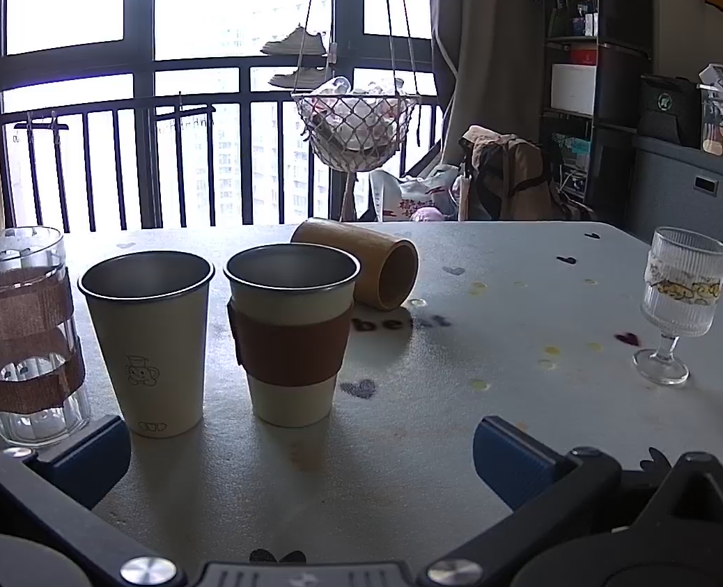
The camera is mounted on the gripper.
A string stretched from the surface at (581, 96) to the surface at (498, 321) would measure 149 cm.
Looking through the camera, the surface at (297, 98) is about 145 cm away.
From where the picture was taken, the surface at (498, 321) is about 48 cm away.
